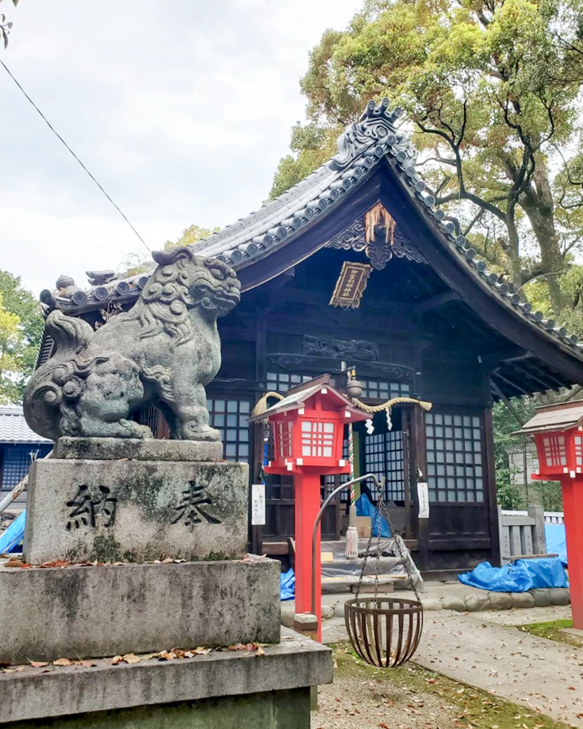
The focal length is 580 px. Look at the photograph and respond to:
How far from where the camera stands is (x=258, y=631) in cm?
327

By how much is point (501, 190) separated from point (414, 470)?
39.3 feet

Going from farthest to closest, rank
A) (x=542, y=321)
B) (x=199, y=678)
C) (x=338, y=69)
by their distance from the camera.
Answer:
1. (x=338, y=69)
2. (x=542, y=321)
3. (x=199, y=678)

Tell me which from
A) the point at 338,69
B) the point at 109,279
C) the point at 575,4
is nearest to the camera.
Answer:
the point at 109,279

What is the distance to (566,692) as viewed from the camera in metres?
5.23

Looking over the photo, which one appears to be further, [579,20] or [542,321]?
[579,20]

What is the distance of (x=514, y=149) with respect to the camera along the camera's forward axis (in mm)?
17271

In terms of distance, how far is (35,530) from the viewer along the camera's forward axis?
3.07m

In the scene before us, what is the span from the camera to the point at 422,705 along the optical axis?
16.1 feet

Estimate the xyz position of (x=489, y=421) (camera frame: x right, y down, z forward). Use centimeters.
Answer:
(378, 109, 1105)

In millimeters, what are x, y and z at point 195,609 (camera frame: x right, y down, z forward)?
(-521, 1331, 3169)

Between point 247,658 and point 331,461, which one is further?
point 331,461

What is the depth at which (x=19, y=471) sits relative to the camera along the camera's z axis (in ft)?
74.6

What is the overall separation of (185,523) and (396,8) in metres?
19.0

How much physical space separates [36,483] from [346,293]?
7.31 meters

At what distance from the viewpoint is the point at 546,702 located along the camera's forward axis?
4980mm

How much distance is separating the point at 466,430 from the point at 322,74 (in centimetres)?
1470

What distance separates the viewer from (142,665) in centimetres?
281

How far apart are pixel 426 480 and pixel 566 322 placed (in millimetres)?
8651

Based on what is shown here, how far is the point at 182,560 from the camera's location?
3.30 m

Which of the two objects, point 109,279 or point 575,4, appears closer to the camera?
point 109,279

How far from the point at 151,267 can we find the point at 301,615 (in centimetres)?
773

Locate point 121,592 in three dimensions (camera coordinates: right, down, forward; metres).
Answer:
(-0.89, 1.19, 3.05)
